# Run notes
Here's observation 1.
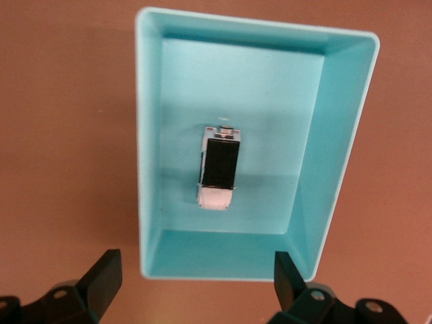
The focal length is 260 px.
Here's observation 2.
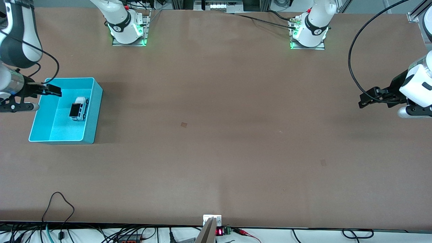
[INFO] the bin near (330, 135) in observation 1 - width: 240 mm
